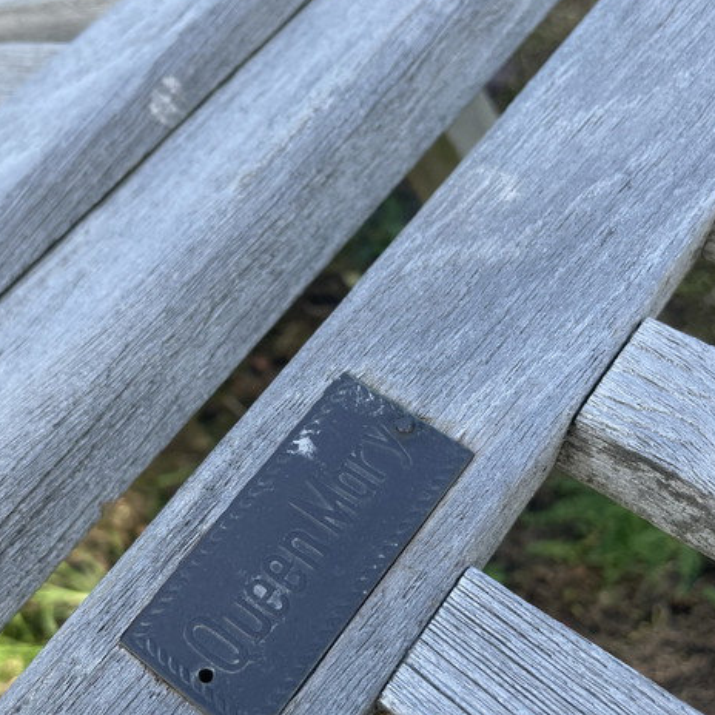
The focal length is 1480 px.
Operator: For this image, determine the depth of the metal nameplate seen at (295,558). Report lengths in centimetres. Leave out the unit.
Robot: 28.8
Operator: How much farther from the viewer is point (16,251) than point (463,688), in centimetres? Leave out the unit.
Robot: 6.4
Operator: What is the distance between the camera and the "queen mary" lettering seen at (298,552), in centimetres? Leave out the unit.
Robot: 28.8
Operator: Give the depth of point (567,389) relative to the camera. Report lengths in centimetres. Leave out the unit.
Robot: 29.9
